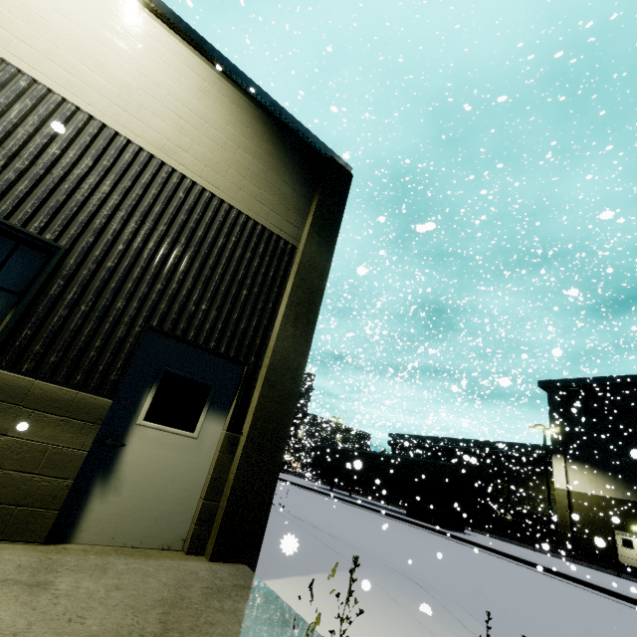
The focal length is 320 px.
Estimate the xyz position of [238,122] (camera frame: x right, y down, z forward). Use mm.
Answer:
(-1502, -3665, 5969)

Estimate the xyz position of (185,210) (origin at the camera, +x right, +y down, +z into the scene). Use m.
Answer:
(-2.07, -1.69, 4.97)

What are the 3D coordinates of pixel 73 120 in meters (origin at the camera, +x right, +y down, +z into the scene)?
(-3.32, -2.68, 4.31)

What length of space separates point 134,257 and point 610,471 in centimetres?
4064

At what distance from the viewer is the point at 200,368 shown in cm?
471

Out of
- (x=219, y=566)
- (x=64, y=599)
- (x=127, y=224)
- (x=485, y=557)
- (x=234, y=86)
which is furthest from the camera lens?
(x=485, y=557)

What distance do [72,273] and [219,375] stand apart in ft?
7.51

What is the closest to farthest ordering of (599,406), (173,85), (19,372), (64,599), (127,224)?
(64,599), (19,372), (127,224), (173,85), (599,406)

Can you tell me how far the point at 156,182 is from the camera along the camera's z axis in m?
4.80

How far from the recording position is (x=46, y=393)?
139 inches

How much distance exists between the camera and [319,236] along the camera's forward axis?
6301 mm

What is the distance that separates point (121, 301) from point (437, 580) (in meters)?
9.30

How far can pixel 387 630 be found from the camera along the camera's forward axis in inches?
146

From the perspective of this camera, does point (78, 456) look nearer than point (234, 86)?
Yes

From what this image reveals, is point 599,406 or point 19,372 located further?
point 599,406

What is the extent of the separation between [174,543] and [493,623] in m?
5.86

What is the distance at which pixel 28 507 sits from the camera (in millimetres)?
3268

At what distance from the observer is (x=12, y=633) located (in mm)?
1975

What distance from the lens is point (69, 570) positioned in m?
2.90

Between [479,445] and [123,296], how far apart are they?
181ft

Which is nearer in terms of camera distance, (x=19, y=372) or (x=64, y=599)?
(x=64, y=599)

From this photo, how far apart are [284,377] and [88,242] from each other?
3258 millimetres

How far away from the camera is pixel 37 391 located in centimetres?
350
